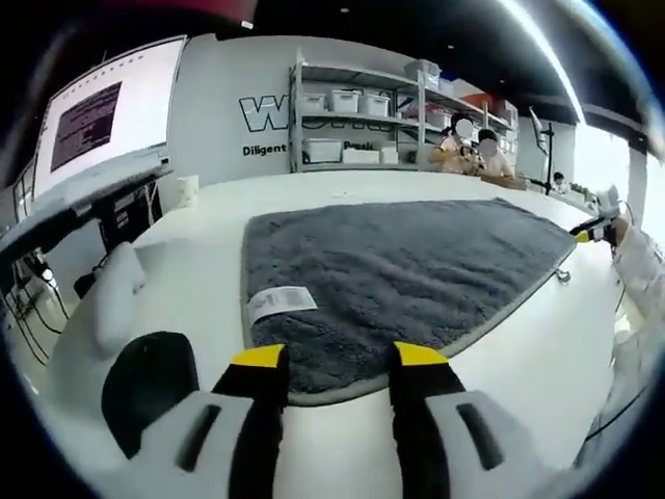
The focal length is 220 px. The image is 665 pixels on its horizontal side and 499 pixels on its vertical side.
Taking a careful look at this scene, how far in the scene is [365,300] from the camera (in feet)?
0.539

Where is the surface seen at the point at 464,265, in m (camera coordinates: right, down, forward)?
(0.139, 0.017, 0.210)

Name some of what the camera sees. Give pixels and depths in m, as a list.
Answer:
- grey towel [405, 270]: 0.204 m

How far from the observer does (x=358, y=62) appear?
2.189 metres

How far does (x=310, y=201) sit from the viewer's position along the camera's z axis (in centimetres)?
47.0

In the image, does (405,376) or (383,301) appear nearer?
(405,376)

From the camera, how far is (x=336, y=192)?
21.55 inches

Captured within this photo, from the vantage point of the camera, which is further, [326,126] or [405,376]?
[326,126]

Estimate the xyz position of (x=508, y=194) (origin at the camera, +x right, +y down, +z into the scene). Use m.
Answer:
(0.786, -0.250, 0.756)

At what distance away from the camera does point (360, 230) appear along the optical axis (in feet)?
0.977

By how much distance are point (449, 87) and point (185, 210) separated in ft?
11.520

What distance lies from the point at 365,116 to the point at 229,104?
63.46 inches

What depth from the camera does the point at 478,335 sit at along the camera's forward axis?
12.3cm

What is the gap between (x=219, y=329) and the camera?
13.5 cm

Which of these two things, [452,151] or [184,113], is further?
[184,113]

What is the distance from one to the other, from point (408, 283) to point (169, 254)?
0.304 metres

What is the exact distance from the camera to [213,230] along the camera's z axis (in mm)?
323

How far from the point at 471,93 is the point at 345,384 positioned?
16.933 feet
